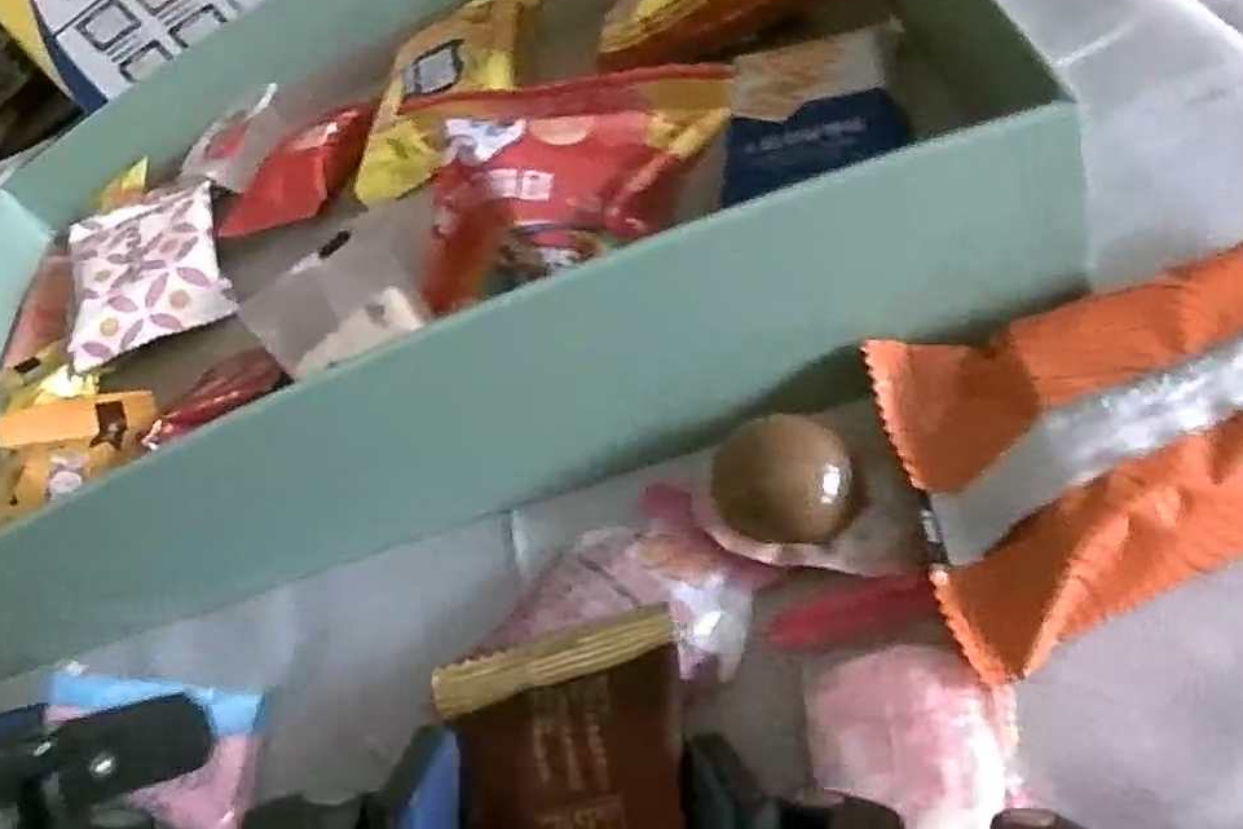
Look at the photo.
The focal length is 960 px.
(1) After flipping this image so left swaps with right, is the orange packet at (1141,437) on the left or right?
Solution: Left.
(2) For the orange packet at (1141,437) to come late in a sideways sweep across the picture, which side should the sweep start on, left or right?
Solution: Left.
